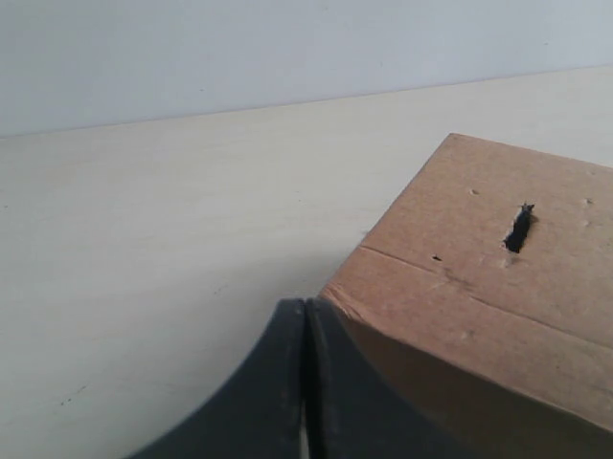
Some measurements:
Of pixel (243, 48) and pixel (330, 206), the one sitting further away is pixel (243, 48).
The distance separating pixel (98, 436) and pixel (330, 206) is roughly 0.269 m.
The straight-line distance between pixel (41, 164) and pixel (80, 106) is 0.101 m.
